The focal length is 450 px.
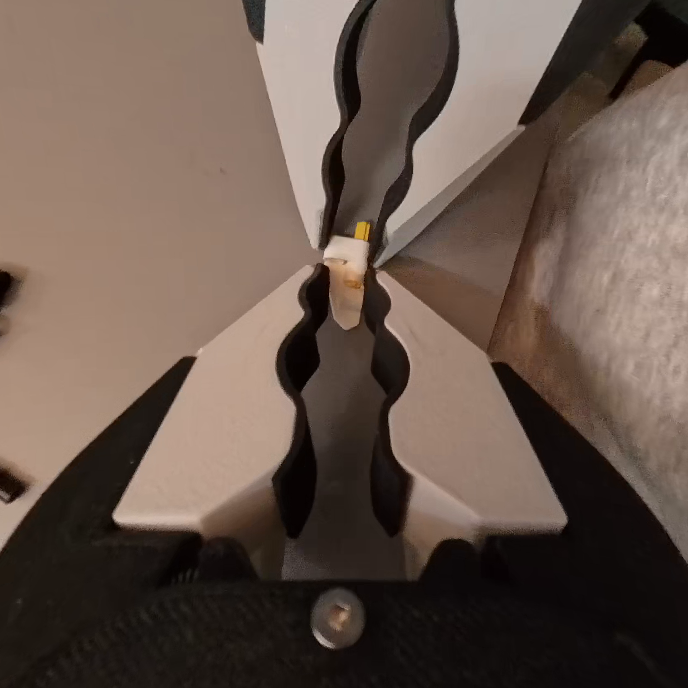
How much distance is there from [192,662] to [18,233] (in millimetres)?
140

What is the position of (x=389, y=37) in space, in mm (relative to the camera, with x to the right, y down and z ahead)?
(18, -125, 173)

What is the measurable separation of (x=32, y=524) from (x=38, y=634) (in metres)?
0.016

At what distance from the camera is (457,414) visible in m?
0.083

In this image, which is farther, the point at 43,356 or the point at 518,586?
the point at 43,356

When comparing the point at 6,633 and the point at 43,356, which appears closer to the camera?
the point at 6,633

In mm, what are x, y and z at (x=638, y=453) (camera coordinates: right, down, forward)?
(81, 29, 127)

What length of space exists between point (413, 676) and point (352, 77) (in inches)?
4.79

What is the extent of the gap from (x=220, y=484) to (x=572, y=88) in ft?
0.728

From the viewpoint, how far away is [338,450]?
147mm

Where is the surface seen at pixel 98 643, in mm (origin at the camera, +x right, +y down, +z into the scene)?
(-26, 32, 51)

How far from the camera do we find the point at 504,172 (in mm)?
174

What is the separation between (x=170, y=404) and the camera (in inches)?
3.33

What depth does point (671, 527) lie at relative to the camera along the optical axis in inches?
4.75

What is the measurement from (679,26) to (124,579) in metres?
0.406

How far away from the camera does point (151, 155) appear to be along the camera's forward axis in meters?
0.148

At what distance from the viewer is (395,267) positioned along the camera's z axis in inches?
6.29

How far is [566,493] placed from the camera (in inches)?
2.75

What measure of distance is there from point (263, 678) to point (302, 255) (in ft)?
0.407

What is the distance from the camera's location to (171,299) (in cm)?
14.3
